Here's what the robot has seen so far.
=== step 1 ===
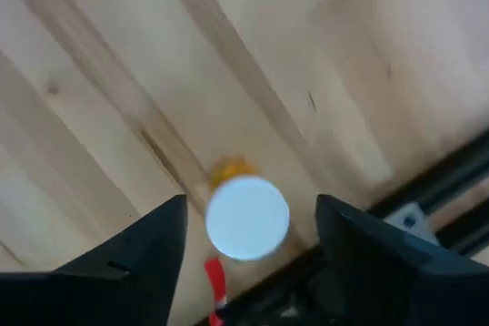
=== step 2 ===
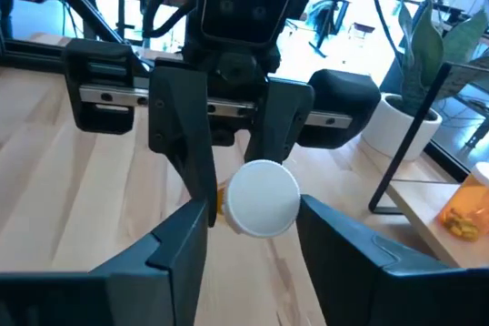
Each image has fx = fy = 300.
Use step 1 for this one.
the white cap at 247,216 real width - 4.4 cm
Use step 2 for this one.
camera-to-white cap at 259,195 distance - 9.9 cm
